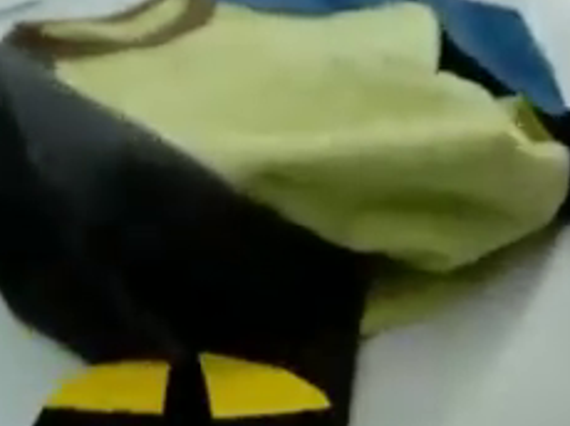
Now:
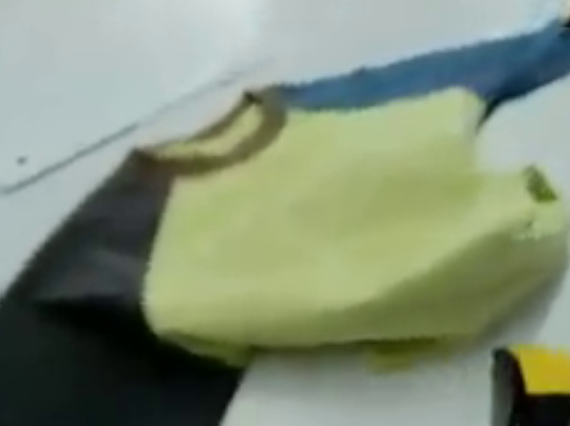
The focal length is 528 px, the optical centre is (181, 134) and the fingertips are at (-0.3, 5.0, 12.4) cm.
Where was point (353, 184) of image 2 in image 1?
[283, 86]
